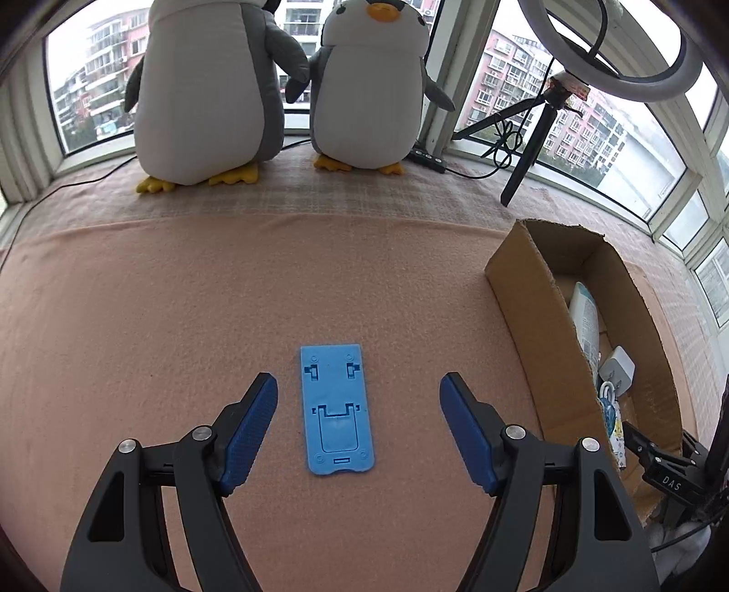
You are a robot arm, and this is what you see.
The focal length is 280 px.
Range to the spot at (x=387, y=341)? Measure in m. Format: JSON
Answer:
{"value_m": 0.180}
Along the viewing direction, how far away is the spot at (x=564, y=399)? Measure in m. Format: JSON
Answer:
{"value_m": 0.136}
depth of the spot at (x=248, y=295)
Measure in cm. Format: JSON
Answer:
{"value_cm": 18.2}
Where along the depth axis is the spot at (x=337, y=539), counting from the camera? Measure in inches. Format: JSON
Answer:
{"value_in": 4.3}
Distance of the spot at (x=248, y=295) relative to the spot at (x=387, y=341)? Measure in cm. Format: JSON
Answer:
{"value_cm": 9.8}
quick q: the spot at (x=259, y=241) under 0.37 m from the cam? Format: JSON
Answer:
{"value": true}
